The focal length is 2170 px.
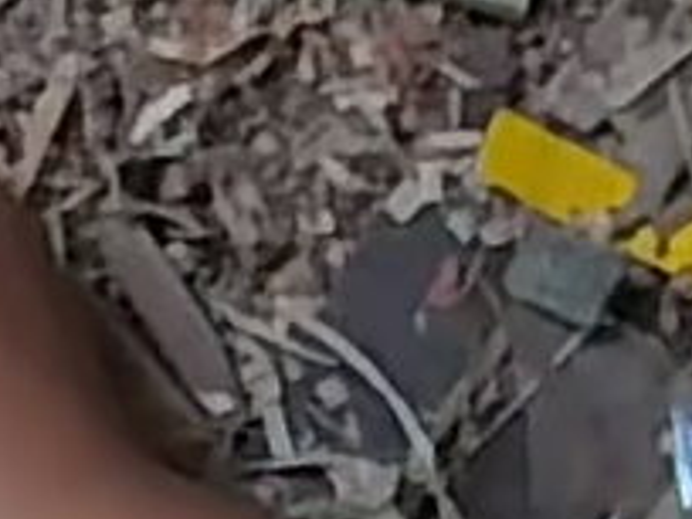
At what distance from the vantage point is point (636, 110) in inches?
18.82

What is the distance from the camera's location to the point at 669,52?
0.479m

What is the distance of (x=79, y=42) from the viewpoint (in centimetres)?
44.9

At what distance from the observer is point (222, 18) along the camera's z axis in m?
0.458

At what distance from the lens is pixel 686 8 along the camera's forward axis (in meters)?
0.480

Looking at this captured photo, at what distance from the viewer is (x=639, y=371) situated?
482 millimetres

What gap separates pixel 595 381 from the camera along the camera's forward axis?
477 millimetres

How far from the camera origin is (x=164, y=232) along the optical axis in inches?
18.07

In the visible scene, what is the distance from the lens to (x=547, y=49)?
1.557 feet
